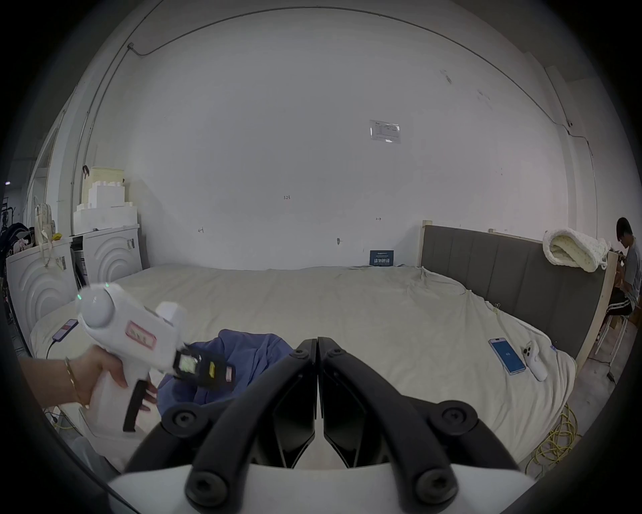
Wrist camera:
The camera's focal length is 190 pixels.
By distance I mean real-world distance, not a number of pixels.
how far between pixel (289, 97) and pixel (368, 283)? ~133.6 centimetres
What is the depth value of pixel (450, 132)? The camera is 108.0 centimetres from pixel (450, 132).
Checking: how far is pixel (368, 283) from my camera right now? Depth: 92.6 centimetres.
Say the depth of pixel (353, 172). 116.3 centimetres or so.
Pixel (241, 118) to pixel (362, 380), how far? Around 153.4 centimetres.
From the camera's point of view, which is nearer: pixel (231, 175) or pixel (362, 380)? I'd say pixel (362, 380).
